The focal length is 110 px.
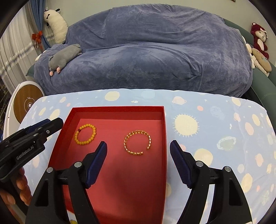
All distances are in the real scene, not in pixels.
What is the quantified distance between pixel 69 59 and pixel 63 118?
35.90 inches

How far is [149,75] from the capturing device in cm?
69.5

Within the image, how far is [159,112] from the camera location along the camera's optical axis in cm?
23.7

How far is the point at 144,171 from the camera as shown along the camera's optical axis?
0.616ft

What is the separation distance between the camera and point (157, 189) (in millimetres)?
162

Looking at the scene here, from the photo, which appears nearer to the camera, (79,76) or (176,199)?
(176,199)

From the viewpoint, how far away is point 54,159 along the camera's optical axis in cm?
17.7

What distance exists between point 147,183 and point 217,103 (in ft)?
1.003

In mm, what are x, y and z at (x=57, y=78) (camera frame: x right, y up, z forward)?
(-784, 367, 769)

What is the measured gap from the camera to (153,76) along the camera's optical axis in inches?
27.45

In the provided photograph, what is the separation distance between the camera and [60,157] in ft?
0.648

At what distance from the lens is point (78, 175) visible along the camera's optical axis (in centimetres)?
6.1

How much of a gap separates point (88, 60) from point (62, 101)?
0.586 m

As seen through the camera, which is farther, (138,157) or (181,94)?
(181,94)

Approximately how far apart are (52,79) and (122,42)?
81.5cm

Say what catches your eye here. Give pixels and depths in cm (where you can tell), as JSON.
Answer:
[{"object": "gold cuff bangle", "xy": [137, 142]}, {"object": "yellow bead bracelet", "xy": [85, 135]}, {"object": "red tray", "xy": [119, 108], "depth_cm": 24.3}]

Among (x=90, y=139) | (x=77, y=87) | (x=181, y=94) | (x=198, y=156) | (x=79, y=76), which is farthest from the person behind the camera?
(x=77, y=87)

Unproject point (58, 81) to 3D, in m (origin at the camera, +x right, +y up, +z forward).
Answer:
(-0.764, 0.337, 0.775)
